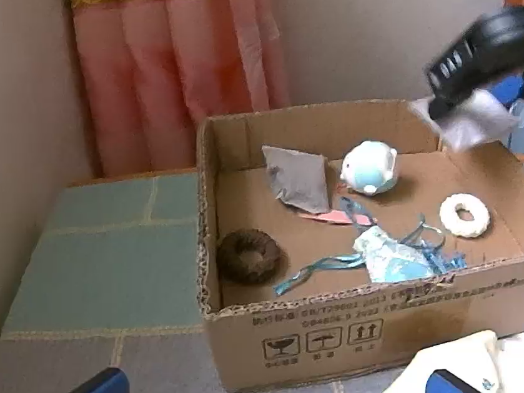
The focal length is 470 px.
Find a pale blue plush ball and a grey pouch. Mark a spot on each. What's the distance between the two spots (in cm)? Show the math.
Pale blue plush ball: at (370, 169), depth ≈ 38.4 cm
Grey pouch: at (298, 178), depth ≈ 40.2 cm
Gap across the image ≈ 6.1 cm
Depth gap = 40.2 − 38.4 = 1.8 cm
Distance = √(gap across the image² + depth gap²) = √(6.1² + 1.8²) = 6.4 cm
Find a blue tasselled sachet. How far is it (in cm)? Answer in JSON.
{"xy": [392, 262], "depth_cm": 31.4}
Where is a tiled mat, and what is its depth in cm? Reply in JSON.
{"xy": [108, 268], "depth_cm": 37.8}
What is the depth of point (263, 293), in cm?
32.7
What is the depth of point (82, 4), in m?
0.56
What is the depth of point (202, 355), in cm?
31.2
